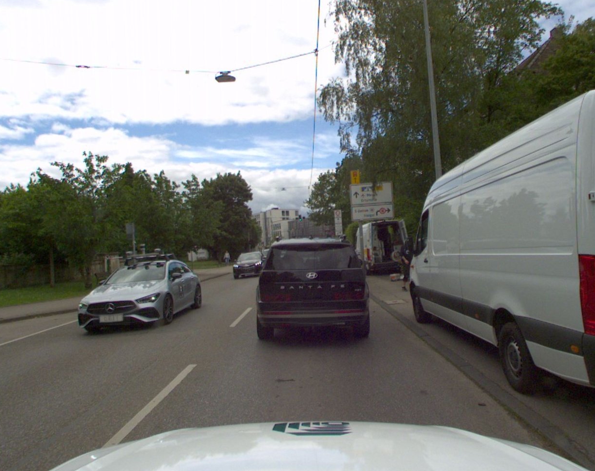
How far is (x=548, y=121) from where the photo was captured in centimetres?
394

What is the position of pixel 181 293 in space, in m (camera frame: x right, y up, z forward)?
(-2.82, -1.39, 11.39)

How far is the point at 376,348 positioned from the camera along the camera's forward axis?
6.99m

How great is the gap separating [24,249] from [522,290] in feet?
88.3

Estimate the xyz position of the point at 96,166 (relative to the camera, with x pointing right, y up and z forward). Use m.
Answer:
(-9.01, 3.03, 21.31)

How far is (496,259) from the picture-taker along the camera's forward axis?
190 inches

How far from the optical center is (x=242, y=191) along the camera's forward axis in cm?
5944

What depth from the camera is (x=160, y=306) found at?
33.5 feet

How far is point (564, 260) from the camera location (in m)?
3.57

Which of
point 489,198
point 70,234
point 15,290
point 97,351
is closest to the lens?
point 489,198

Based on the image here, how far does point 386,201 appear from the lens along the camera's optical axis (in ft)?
72.8

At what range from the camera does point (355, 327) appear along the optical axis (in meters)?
7.81

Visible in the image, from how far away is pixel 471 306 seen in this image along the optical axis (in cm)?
571

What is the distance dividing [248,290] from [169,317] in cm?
738

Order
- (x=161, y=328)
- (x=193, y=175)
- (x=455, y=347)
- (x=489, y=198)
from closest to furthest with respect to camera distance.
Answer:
(x=489, y=198), (x=455, y=347), (x=161, y=328), (x=193, y=175)

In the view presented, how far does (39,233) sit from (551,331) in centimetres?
2464

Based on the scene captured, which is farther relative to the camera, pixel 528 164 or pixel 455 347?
pixel 455 347

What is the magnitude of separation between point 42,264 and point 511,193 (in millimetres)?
30692

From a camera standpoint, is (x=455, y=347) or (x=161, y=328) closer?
(x=455, y=347)

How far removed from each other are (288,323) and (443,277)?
2.40 metres

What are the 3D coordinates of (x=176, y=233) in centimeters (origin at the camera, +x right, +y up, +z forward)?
(-840, 10, 3269)

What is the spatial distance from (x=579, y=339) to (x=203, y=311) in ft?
32.0

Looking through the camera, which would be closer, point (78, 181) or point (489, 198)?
point (489, 198)
